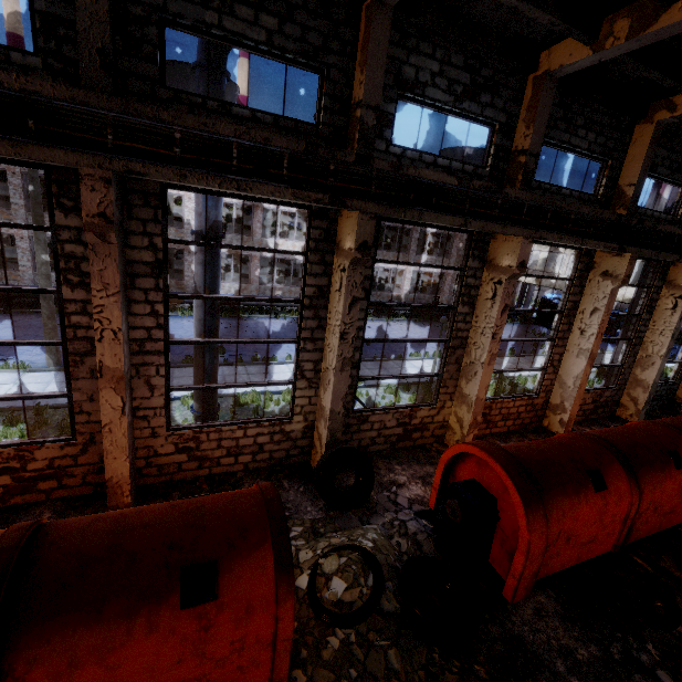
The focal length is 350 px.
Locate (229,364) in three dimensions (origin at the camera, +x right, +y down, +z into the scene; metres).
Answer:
(-5.12, 1.04, 16.23)

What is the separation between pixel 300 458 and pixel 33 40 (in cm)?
938

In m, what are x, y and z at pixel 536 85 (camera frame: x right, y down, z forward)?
(4.63, -6.05, 8.27)

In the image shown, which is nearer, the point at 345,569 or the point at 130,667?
the point at 130,667

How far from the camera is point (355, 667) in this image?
509 cm

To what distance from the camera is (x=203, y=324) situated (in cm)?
837

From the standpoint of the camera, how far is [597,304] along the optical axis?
11331 millimetres

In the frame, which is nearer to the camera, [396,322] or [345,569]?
[345,569]

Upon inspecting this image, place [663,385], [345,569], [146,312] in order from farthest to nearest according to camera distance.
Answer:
[663,385]
[146,312]
[345,569]

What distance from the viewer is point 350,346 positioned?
801 cm

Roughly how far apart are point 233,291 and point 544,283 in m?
23.3

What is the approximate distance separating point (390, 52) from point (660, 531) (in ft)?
41.0

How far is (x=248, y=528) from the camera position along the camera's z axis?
4.75m

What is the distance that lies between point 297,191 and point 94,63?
11.1ft

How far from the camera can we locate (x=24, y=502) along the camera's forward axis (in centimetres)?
718

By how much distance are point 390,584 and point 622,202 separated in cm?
1221

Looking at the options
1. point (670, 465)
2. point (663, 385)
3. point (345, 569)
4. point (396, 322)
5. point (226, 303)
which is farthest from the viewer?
point (396, 322)

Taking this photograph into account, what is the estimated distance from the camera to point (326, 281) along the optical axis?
320 inches

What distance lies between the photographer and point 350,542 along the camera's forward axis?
6671mm

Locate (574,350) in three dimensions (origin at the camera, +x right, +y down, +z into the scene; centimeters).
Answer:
(794, 32, 1203)

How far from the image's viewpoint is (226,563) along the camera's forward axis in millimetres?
4419

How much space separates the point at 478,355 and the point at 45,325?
15620 mm

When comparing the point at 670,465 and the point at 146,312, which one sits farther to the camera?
the point at 670,465
